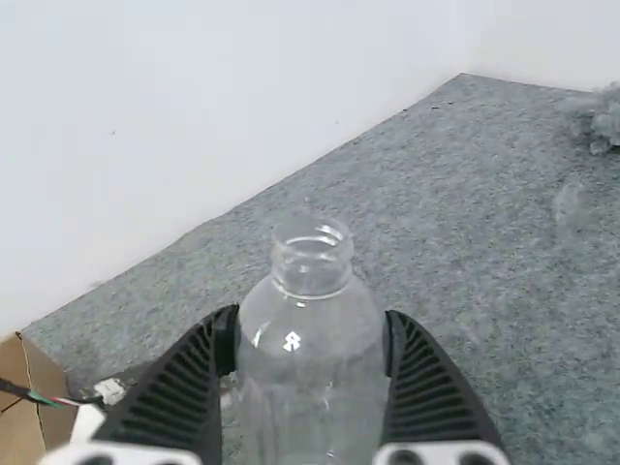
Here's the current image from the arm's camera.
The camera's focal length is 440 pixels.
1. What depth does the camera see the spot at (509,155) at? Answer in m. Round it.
0.42 m
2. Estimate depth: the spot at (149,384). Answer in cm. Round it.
9 cm
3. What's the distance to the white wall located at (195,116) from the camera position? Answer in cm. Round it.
46 cm
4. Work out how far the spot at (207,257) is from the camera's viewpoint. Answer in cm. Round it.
45 cm
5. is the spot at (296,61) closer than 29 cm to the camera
no
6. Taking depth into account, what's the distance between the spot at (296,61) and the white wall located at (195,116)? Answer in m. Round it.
0.13 m
